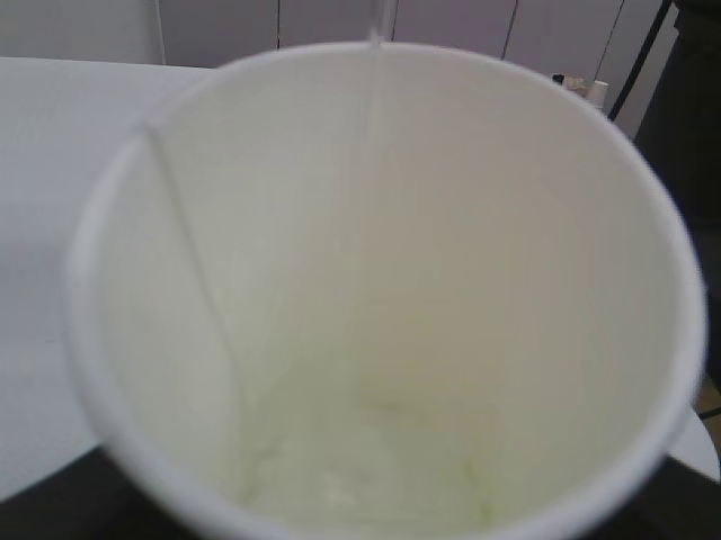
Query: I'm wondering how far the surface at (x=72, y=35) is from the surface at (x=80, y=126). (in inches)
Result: Approximately 41.8 in.
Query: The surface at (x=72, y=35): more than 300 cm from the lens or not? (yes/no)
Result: No.
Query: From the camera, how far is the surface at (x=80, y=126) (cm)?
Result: Around 40.3 cm.
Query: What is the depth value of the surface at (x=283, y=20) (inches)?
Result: It's 67.8 in away.
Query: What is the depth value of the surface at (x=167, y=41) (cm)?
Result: I'd say 171.6 cm.
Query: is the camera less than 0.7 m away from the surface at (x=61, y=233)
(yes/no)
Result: Yes.
